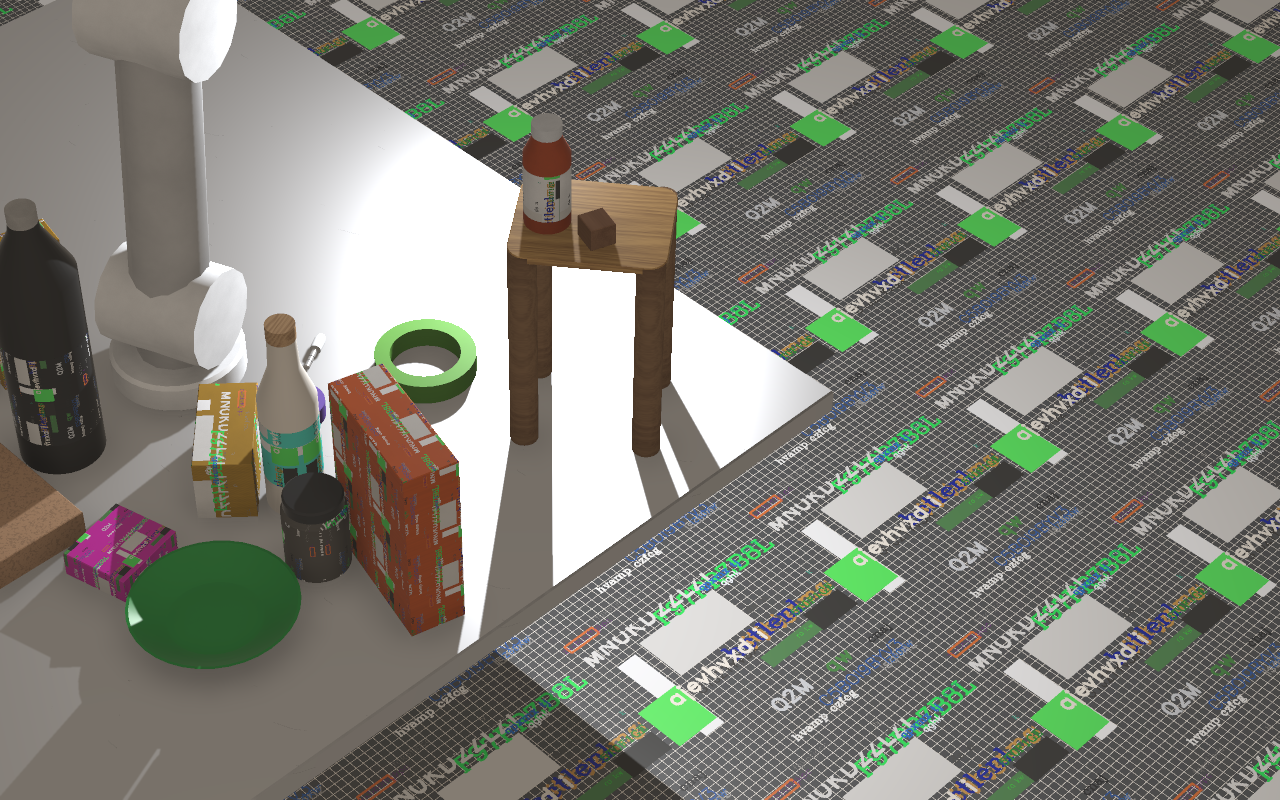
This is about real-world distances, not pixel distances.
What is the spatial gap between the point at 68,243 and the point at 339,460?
595 mm

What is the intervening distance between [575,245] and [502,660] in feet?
3.175

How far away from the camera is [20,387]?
254.3cm

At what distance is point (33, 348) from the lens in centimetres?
250.2

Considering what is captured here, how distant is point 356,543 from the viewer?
2.520m

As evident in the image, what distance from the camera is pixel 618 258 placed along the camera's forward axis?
98.28 inches

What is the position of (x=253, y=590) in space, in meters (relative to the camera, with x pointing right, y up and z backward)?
(-0.376, -0.186, -2.499)

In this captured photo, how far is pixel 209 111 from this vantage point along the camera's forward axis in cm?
307.8

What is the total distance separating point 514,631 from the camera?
2.503m

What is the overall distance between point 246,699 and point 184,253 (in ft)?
1.577

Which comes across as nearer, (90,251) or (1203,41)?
(90,251)

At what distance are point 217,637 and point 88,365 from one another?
319 mm

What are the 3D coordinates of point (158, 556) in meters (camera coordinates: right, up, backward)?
(-0.471, -0.153, -2.510)

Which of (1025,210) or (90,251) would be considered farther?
(1025,210)

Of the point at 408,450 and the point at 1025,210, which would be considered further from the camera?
the point at 1025,210

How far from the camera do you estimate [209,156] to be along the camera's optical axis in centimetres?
301.3

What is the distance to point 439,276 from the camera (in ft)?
9.386
